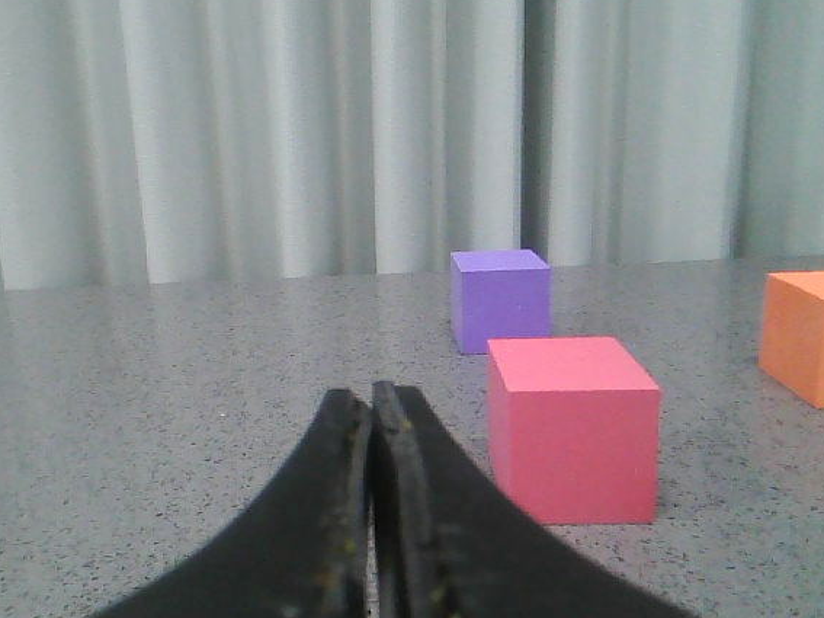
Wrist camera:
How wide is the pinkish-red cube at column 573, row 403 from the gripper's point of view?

About 2.8 inches.

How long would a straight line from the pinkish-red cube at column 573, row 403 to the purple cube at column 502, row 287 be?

Estimated: 7.9 inches.

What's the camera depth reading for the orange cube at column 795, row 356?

16.3 inches.

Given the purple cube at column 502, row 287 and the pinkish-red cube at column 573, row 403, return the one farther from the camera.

The purple cube, it's more distant.

